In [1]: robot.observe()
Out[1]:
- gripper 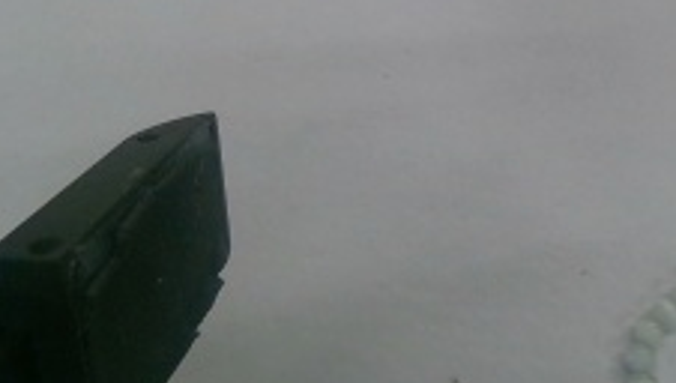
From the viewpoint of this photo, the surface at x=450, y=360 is 13.1 cm away.
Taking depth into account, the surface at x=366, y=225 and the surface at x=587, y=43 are 8.0 cm apart.
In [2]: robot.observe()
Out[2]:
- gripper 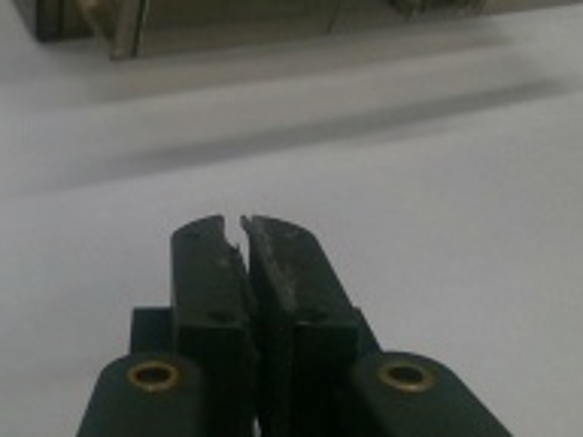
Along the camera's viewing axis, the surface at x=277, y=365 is 8.5 cm out.
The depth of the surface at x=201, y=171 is 22.2 cm.
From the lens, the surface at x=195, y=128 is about 23.6 cm away.
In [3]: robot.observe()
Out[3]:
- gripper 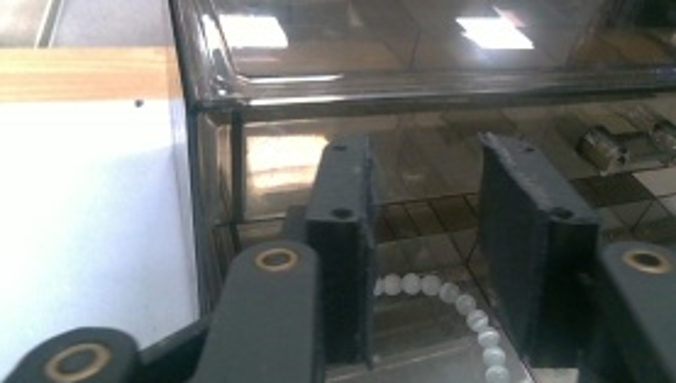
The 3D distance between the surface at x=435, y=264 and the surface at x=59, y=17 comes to 205.2 cm.
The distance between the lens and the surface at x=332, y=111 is 10.1 cm.
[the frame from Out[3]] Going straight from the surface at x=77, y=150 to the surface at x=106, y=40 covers 171.0 cm.
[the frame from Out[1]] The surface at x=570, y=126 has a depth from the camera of 15.5 cm.
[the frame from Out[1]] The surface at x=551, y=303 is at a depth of 13.4 cm.
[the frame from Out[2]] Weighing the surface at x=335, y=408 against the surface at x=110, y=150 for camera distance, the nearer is the surface at x=335, y=408.
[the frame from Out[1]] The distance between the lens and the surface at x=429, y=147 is 15.4 cm.
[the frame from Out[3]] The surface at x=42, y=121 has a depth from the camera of 26.5 cm.
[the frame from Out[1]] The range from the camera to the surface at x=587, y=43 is 16.7 cm.
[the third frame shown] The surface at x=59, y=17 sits 185.2 cm from the camera.
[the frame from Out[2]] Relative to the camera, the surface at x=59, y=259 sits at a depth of 17.9 cm.
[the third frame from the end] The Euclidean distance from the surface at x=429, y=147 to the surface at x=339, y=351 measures 5.1 cm.
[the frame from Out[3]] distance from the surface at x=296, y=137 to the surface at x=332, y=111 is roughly 1.0 cm
